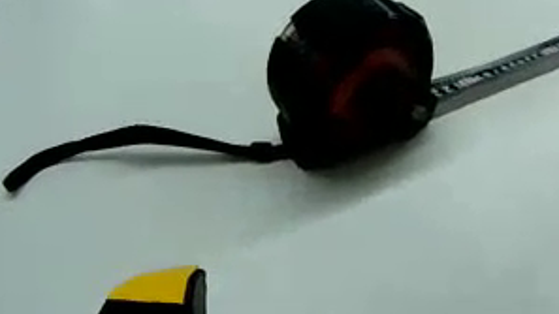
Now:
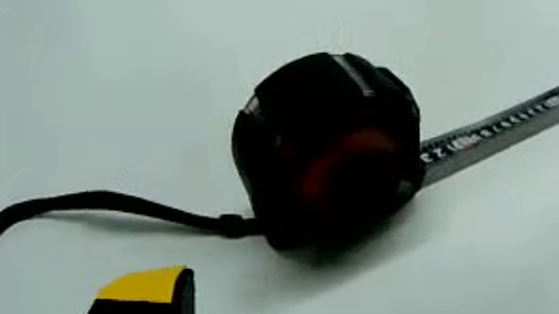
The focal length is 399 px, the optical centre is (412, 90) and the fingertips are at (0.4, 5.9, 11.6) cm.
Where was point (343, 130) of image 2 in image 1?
[371, 47]
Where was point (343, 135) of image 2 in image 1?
[370, 51]
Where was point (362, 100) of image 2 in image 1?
[387, 21]
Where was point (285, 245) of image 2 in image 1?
[311, 166]
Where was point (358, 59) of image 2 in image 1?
out of view
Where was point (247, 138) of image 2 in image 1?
[283, 62]
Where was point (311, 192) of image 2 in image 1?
[339, 111]
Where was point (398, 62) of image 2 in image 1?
[411, 3]
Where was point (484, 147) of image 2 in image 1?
[487, 86]
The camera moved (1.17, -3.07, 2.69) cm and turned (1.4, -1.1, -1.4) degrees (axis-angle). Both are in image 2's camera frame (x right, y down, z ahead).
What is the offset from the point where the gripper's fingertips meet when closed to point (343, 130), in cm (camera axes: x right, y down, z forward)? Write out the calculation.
Match in image 1: (371, 47)
Lens distortion: small
With the camera's turn undone = (371, 47) rotated by (-1.4, 1.1, 1.4) degrees = (380, 56)
Parallax in y = 56 - 130 = -74 px
Pixels from centre = 56 - 90 = -34 px
Depth = (focal length × move down - pixels from centre × move ahead) / parallax = (399 × (-3.07) - (-34) × 2.69) / (-74) = (-1224.93 - (-91.46)) / (-74) = -1133.47 / (-74) = 15.3 cm
Right of the camera = (x - centre x) × depth / focal length = (343 - 412) × 15.3 / 399 = -2.6 cm
Down from the camera = (y - centre y) × depth / focal length = (130 - 90) × 15.3 / 399 = 1.5 cm
From the fingertips = (right, down, depth) - fingertips = (-2.6, 1.5, 15.3) - (0.4, 5.9, 11.6) = (-3.0, -4.4, 3.7) cm
Would the fingertips close on that exact spot? no
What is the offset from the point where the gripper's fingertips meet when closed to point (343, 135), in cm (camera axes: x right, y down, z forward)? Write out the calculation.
Match in image 1: (370, 51)
Lens distortion: small
With the camera's turn undone = (370, 51) rotated by (-1.4, 1.1, 1.4) degrees = (379, 60)
Parallax in y = 60 - 135 = -75 px
Pixels from centre = 60 - 90 = -30 px
Depth = (focal length × move down - pixels from centre × move ahead) / parallax = (399 × (-3.07) - (-30) × 2.69) / (-75) = (-1224.93 - (-80.7)) / (-75) = -1144.23 / (-75) = 15.3 cm
Right of the camera = (x - centre x) × depth / focal length = (343 - 412) × 15.3 / 399 = -2.6 cm
Down from the camera = (y - centre y) × depth / focal length = (135 - 90) × 15.3 / 399 = 1.7 cm
From the fingertips = (right, down, depth) - fingertips = (-2.6, 1.7, 15.3) - (0.4, 5.9, 11.6) = (-3.0, -4.2, 3.7) cm
Would the fingertips close on that exact spot? no
